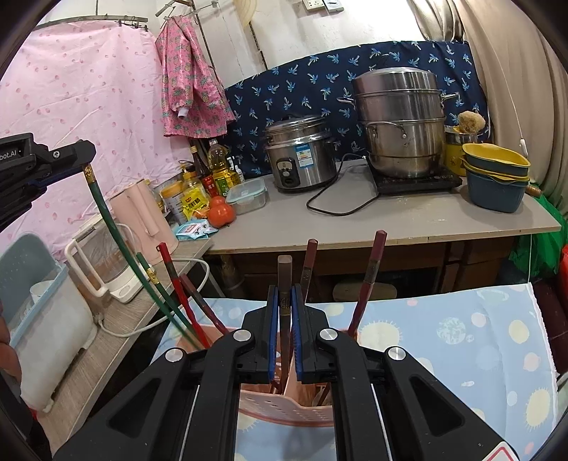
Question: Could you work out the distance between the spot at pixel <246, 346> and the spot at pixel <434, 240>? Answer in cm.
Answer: 47.5 centimetres

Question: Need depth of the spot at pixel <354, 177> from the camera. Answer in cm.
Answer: 79.5 centimetres

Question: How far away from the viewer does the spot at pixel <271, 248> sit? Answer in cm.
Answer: 54.3 centimetres

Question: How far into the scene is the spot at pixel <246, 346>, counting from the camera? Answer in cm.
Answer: 7.0 centimetres

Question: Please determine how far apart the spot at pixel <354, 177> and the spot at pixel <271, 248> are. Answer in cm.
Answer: 46.8 centimetres

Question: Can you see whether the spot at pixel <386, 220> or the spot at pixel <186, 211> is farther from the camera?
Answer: the spot at pixel <186, 211>

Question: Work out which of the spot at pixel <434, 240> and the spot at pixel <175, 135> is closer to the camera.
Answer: the spot at pixel <434, 240>

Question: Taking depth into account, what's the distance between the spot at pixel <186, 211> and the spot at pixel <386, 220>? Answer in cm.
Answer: 69.6 centimetres

